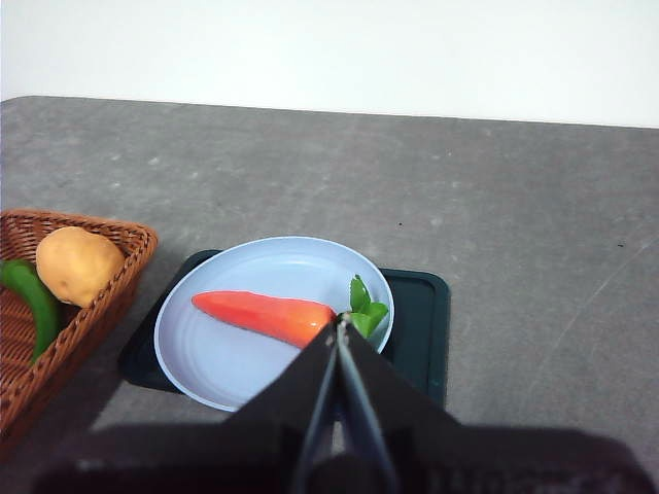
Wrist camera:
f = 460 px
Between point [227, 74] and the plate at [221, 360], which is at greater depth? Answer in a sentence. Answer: Of point [227, 74] and the plate at [221, 360], the camera is farther from point [227, 74].
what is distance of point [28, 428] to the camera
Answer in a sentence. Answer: The photo places point [28, 428] at a depth of 34.8 centimetres.
